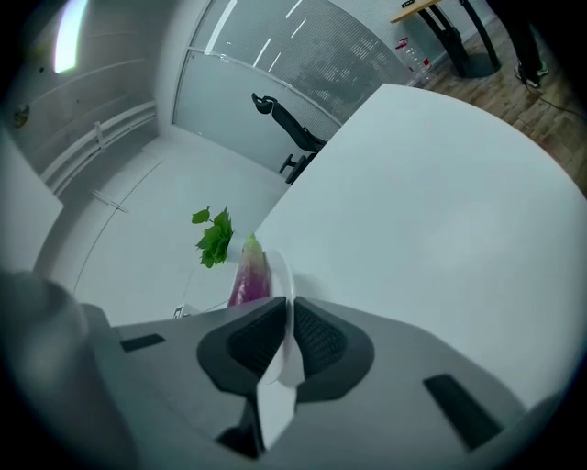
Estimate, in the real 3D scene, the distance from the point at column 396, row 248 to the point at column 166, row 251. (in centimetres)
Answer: 163.2 centimetres
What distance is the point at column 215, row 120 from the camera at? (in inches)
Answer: 55.9 inches
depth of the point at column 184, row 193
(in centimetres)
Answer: 136.3 centimetres
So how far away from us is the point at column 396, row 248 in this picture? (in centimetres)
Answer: 9.5 centimetres
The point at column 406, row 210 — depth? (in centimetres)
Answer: 9.6 centimetres
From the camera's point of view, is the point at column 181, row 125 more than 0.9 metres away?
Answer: yes
